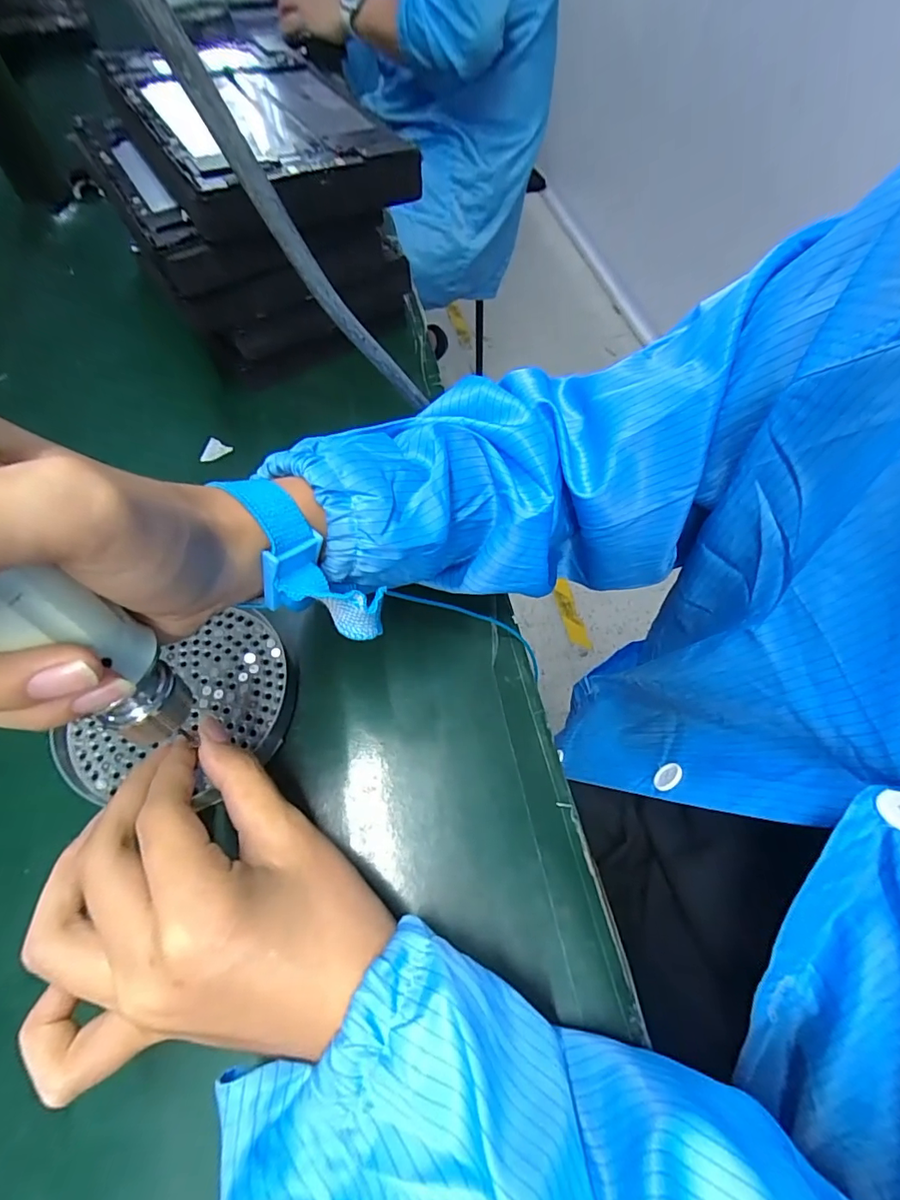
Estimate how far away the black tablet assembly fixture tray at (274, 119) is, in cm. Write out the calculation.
Edge pixels: (95, 58), (420, 193)
Physical span ≈ 25.6 cm
Span in the image = √((420 - 95)² + (193 - 58)²) = 352 px
Focal length ≈ 500 px
Distance from the camera = focal length · physical span / span in the image = 500 · 25.6 / 352 = 36.4 cm
